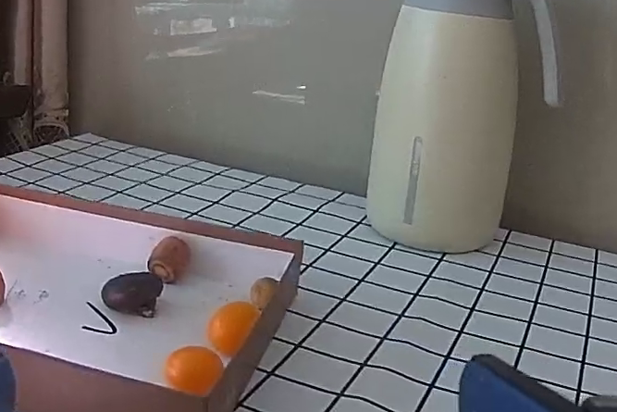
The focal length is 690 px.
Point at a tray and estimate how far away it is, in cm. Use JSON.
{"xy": [89, 380], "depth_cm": 33.7}
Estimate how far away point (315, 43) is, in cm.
77.5
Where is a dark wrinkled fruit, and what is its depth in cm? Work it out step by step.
Pixel: (129, 293)
Edge pixels: (102, 288), (159, 295)
Size in the image = √((159 − 102)² + (295 − 288)²) = 57 px
True size ≈ 4.0 cm
Depth = focal length × true size / size in the image = 690 × 4.0 / 57 = 48.4 cm
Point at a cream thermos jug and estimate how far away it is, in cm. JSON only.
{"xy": [449, 87], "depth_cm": 57.3}
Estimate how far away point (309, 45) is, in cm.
78.1
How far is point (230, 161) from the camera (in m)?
0.869
